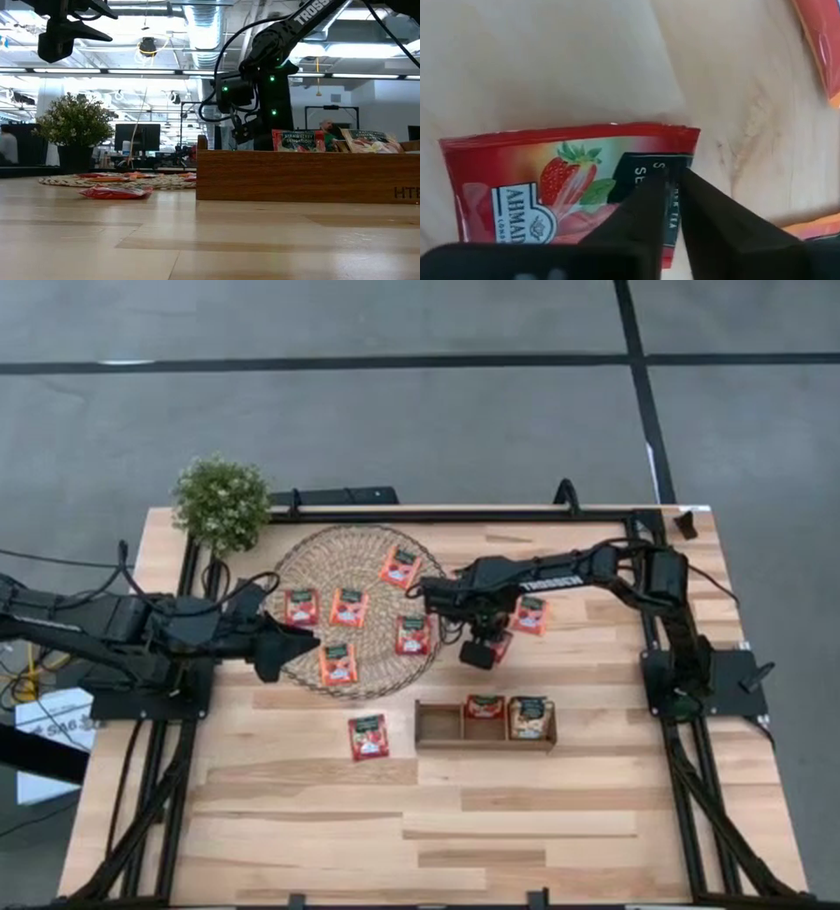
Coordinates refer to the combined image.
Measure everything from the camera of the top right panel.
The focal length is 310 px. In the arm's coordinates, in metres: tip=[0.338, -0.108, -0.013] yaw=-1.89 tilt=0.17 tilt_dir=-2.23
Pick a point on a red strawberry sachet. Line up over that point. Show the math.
Red strawberry sachet: at (561, 195)
Going straight down, the gripper lands at: (673, 179)
Offset right in the image: about -0.038 m
Offset up in the image: about 0.005 m, ignoring height (the point only appears below the landing spot because of the viewpoint)
Image right, in the arm's axes = (cos(yaw), sin(yaw)) = (cos(-1.89), sin(-1.89)) = (-0.314, -0.949)
Image up, in the arm's axes = (-sin(yaw), cos(yaw)) = (0.949, -0.314)
Move = offset right * image right + offset up * image up = -0.038 * (-0.314, -0.949) + 0.005 * (0.949, -0.314) = (0.017, 0.034) m
New position = tip + move = (0.338, -0.108) + (0.017, 0.034) = (0.355, -0.074) m
Length of the move = sqrt(0.017^2 + 0.034^2) = 0.038 m
Lined up to begin with (within 0.02 m)? 0.038 >= 0.02, so no
